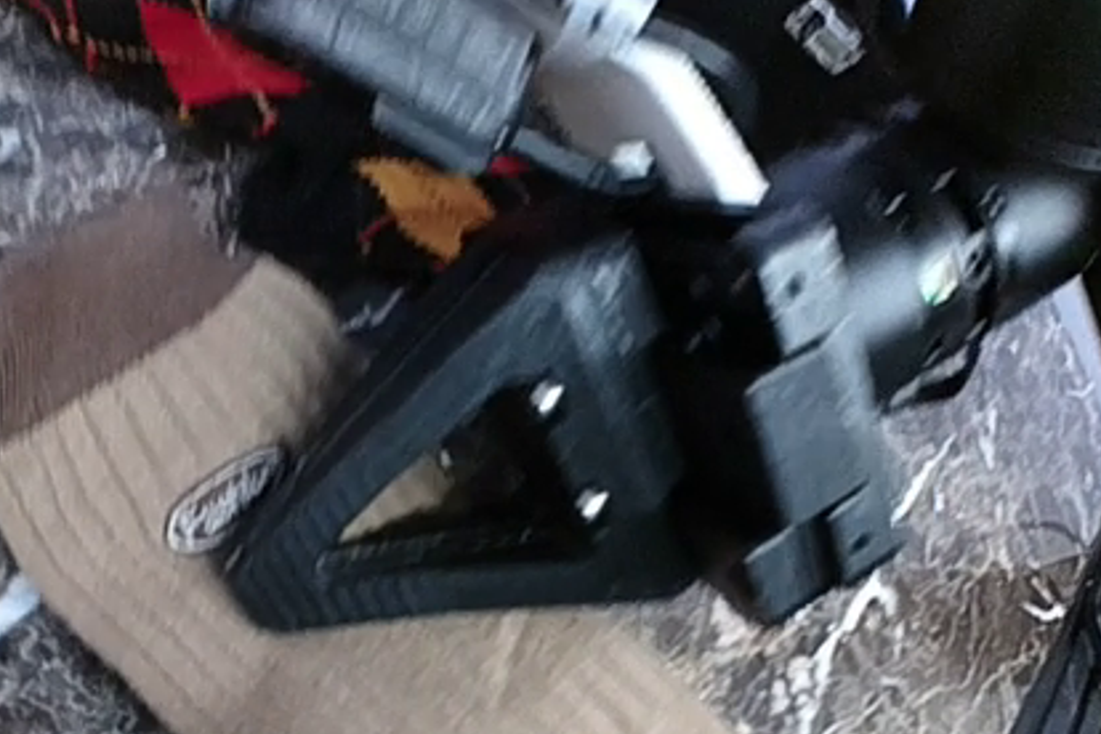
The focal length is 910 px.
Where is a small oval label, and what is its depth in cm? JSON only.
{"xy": [206, 517], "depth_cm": 14.9}
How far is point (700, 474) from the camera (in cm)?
15.2
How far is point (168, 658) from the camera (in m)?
0.146
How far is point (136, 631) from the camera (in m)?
0.144
